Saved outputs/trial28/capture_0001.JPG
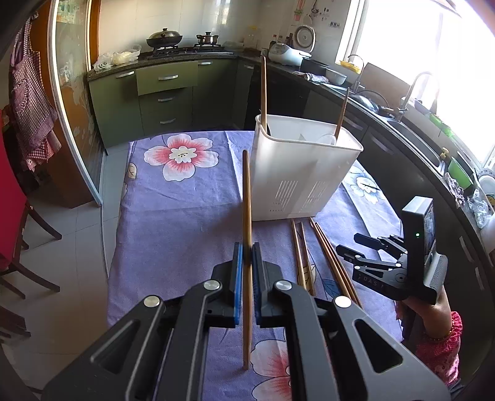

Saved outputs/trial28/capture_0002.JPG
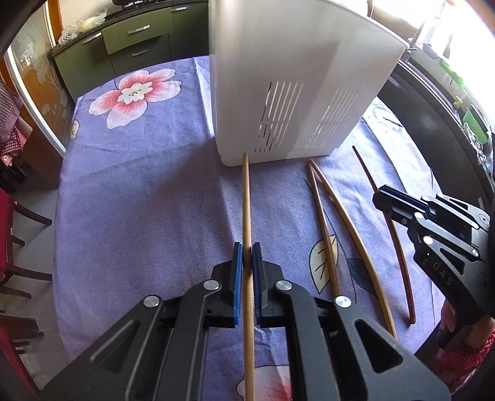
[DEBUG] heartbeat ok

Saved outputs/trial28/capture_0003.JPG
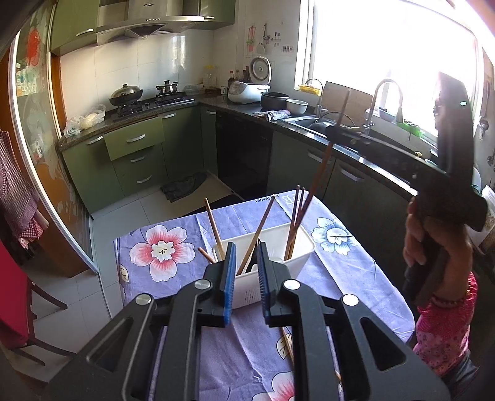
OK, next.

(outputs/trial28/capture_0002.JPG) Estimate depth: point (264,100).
Approximately 112 millimeters.
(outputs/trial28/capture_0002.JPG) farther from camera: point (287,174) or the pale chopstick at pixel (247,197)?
Point (287,174) is more distant.
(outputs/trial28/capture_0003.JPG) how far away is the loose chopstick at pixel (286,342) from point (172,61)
It's about 2328 millimeters.
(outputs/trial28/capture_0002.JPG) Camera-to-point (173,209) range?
159 millimeters from the camera.
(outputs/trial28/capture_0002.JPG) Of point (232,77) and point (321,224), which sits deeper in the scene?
That would be point (321,224).
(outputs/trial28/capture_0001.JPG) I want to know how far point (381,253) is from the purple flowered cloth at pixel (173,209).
Approximately 396 millimeters.
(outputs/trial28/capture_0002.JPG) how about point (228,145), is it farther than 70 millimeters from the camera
Yes
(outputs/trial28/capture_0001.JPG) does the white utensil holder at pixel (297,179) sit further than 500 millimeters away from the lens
No
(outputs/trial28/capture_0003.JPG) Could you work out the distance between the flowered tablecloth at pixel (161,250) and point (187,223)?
I'd say 106 millimeters.
